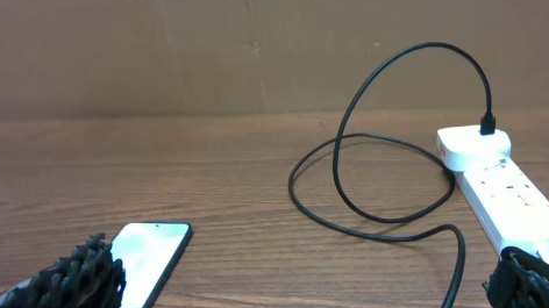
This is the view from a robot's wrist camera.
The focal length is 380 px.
Is the phone at a distance of less than 0.2 m from the tips of the gripper fingers? Answer yes or no.
no
